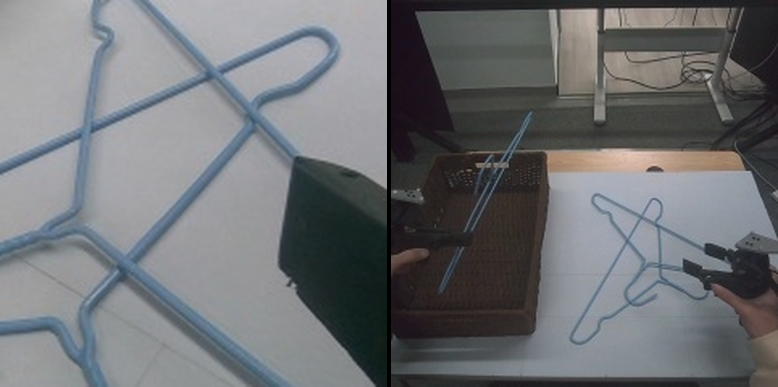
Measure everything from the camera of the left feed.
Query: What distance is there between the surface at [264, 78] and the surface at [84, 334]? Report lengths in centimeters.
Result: 17 centimeters
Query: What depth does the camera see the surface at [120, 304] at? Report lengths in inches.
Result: 8 inches
